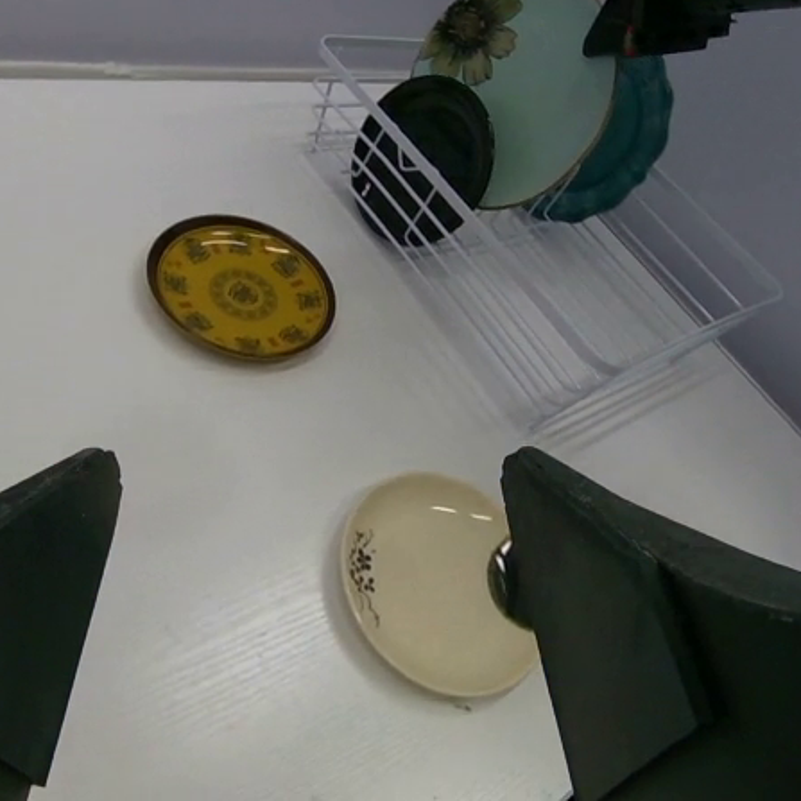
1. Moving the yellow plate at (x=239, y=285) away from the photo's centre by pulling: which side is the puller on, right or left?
Left
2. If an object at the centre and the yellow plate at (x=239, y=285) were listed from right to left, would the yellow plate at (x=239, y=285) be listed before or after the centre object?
After
